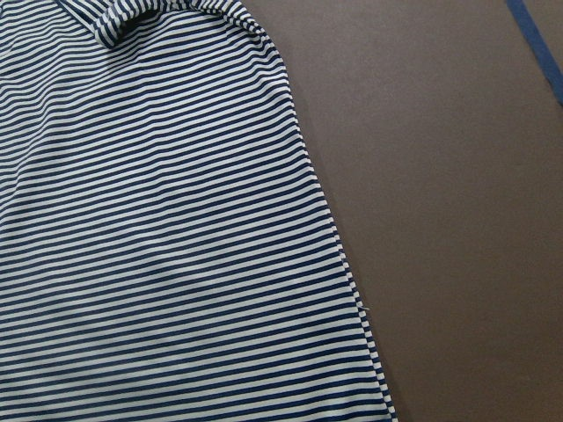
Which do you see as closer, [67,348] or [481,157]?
[481,157]

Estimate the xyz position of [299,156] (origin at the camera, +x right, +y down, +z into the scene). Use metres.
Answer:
(0.012, -0.036, 0.281)

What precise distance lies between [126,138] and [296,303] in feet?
0.601

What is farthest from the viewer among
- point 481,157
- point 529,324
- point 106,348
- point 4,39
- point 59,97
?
point 4,39

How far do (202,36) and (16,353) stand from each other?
27.7 centimetres

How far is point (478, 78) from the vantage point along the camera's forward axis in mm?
270

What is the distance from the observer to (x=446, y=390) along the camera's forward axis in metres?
0.239

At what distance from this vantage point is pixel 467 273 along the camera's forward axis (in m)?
0.249

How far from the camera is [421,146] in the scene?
270mm

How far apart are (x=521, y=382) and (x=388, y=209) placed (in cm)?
12.5

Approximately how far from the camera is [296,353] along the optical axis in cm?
25.8

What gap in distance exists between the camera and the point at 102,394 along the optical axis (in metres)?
0.277

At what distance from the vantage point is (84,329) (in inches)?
11.41

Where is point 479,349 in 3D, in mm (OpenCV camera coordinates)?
(116, 83, 240)

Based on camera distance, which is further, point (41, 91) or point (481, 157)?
point (41, 91)

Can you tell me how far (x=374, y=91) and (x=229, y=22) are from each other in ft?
0.413

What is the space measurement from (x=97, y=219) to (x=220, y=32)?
0.569ft

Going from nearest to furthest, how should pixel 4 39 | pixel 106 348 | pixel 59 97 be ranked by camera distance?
pixel 106 348 < pixel 59 97 < pixel 4 39

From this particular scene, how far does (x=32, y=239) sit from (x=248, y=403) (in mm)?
206

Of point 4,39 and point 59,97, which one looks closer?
point 59,97

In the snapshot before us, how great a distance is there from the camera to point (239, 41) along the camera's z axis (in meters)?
0.312

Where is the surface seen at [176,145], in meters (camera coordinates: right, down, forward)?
(-0.080, -0.048, 0.306)

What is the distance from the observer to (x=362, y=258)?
264 millimetres
